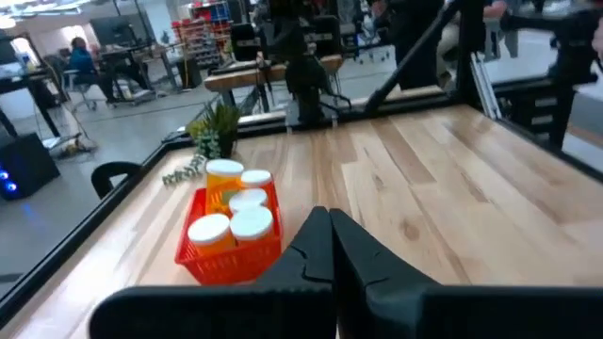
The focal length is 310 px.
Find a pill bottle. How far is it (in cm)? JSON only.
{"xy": [210, 235], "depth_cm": 31.0}
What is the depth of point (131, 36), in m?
4.445
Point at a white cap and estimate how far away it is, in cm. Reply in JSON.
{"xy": [252, 220], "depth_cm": 31.9}
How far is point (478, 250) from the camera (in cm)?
32.1
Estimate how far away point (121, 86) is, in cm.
463.2
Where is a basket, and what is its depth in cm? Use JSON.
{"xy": [233, 266], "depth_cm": 31.6}
